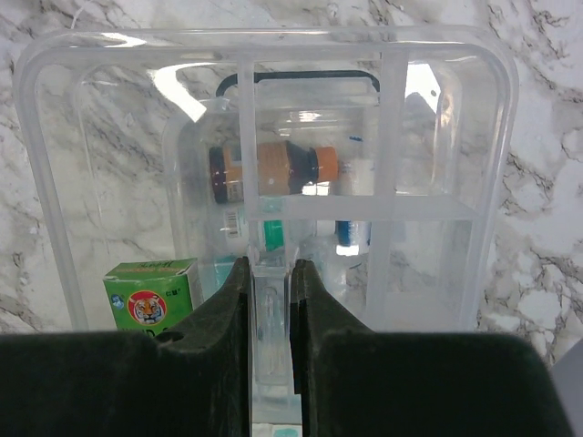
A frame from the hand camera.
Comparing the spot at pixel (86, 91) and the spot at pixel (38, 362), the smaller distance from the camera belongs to the spot at pixel (38, 362).
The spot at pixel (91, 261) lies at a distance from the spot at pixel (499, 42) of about 40.7 centimetres.
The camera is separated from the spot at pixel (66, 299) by 30.3 centimetres.
